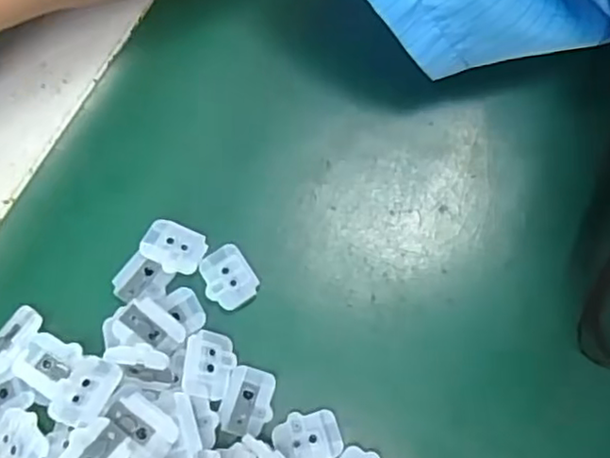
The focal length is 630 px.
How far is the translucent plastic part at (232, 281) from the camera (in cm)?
22.2
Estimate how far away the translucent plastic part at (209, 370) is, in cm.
20.7
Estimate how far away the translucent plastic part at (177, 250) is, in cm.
22.3
